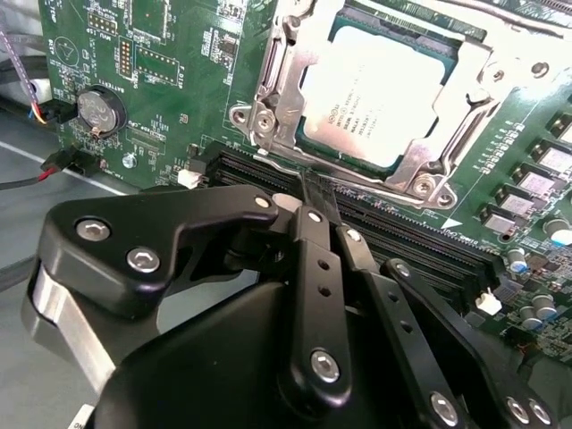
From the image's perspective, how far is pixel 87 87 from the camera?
0.165 metres

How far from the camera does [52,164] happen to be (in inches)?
6.62

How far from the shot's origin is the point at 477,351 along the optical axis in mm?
88

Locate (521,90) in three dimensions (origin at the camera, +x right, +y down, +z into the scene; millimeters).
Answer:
(80, -41, 118)

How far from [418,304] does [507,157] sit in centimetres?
7.1

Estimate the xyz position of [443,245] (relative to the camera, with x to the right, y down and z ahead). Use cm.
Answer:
(7.2, 1.5, 15.9)

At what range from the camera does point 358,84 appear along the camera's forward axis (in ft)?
0.407

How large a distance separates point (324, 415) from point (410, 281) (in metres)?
0.063

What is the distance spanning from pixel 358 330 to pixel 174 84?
0.126 metres

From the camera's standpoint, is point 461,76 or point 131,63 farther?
point 131,63

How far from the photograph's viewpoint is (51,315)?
0.240ft

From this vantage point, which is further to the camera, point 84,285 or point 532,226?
point 532,226

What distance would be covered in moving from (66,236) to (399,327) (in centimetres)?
7.4

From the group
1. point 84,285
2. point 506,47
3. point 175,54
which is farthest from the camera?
point 175,54

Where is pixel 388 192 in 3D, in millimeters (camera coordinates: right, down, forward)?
(44, -8, 151)

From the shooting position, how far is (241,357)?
67 mm

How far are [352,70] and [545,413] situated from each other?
0.110 m

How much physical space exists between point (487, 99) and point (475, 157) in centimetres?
2.4

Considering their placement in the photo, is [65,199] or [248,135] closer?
[248,135]

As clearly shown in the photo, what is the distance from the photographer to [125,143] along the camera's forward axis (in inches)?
7.01

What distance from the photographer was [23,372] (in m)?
0.116

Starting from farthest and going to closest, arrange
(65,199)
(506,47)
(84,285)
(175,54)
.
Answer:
(65,199) → (175,54) → (506,47) → (84,285)

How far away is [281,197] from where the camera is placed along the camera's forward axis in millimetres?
125
